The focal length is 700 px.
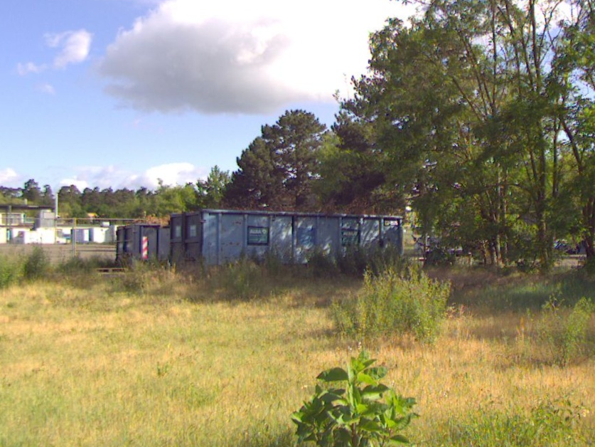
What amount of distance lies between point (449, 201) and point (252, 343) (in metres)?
11.5

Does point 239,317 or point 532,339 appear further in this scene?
point 239,317

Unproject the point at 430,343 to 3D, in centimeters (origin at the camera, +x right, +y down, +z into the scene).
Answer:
(170, 147, 878)

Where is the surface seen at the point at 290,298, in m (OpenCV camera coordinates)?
(-0.12, 1.37, 13.32)

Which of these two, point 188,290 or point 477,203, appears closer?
point 188,290

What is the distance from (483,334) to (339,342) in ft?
6.47

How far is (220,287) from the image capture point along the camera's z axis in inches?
581

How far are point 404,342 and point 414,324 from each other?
0.79 ft

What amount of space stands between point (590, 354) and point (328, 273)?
9688mm

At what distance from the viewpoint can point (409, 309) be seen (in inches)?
353

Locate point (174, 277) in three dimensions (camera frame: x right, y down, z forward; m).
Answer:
(-2.68, 1.15, 15.56)

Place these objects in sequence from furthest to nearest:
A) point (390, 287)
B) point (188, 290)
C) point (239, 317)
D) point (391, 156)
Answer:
point (391, 156)
point (188, 290)
point (239, 317)
point (390, 287)

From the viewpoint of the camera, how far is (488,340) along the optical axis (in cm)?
875

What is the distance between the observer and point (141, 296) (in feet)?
44.4

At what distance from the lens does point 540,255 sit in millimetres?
16195

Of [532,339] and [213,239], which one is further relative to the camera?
[213,239]

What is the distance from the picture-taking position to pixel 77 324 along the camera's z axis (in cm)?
1067

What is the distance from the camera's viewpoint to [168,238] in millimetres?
20214

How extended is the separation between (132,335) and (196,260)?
7.06 m

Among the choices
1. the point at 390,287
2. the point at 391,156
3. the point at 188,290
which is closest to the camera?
the point at 390,287

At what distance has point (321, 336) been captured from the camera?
30.7ft

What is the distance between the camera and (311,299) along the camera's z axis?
13.3 meters

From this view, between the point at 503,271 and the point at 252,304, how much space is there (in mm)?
6142
